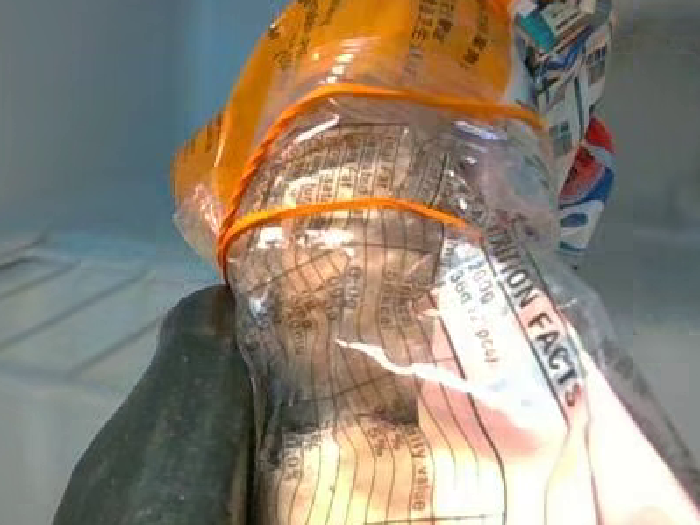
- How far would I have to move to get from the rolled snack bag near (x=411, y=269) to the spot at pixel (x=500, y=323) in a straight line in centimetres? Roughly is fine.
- 1 centimeter
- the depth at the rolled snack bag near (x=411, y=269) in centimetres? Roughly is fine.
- 7 centimeters
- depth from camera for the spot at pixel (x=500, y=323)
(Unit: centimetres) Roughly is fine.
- 6 centimeters
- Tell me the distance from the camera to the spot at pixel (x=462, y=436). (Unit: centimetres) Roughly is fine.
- 6 centimeters
